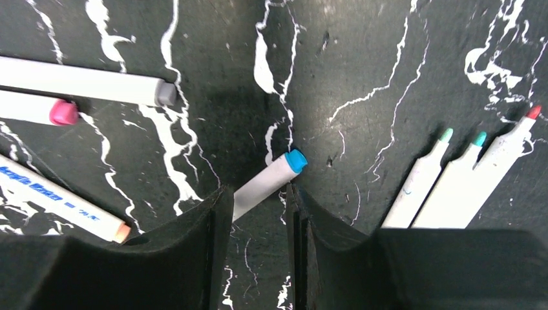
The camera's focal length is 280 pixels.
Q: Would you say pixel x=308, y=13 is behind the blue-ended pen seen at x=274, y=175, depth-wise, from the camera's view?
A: No.
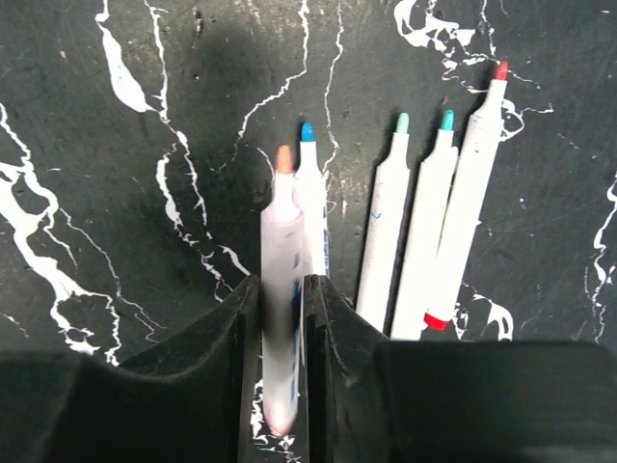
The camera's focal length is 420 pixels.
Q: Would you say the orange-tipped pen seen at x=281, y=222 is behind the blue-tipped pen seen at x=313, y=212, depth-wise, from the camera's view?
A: No.
